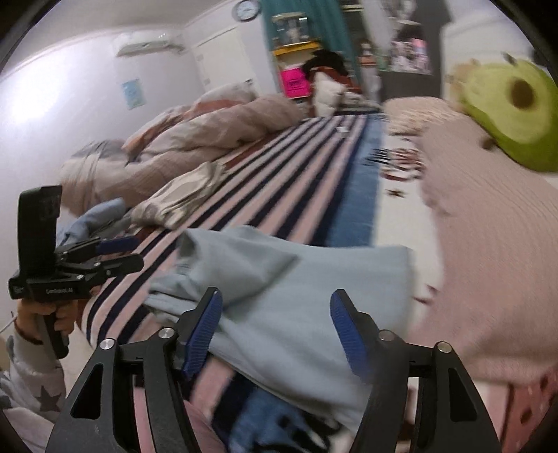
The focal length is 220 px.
Find the real distance, not the image one, between the point at (306, 345) and the point at (249, 398).
=> Straight line: 8.2cm.
Compute the depth of the folded patterned cloth at (181, 199) in camera coordinates.
=> It's 49.1cm away.
is the point at (368, 164) more distant from the lens than the point at (365, 104)
=> nope
